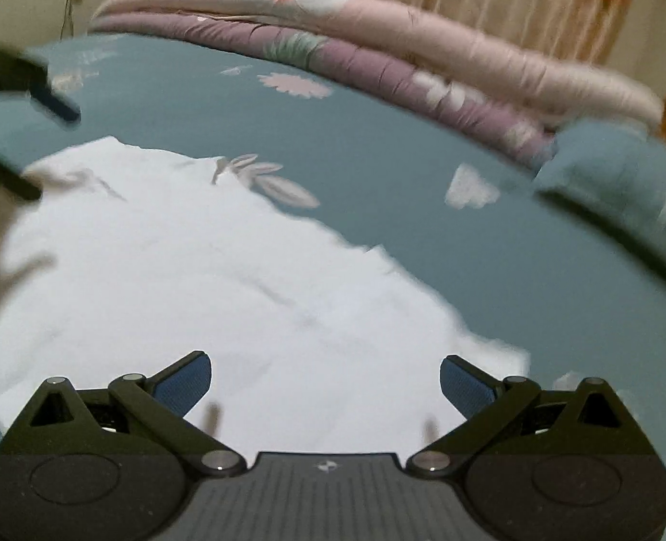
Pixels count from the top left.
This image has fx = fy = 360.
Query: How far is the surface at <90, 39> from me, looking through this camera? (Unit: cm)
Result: 73.2 centimeters
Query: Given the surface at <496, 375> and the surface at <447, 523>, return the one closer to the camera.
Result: the surface at <447, 523>
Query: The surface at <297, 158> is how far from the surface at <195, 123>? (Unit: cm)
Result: 14.4 centimeters
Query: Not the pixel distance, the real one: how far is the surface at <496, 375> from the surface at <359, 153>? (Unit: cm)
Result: 31.7 centimeters
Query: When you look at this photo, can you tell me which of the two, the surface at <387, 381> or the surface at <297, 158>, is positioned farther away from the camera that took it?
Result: the surface at <297, 158>
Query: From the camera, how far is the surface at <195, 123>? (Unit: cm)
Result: 39.4 centimeters
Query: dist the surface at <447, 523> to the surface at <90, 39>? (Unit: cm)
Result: 127.5 centimeters
